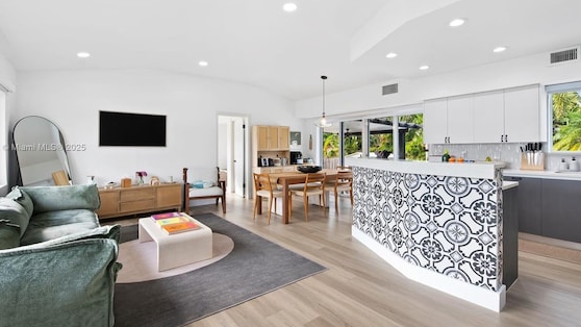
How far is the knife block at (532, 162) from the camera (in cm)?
408.6
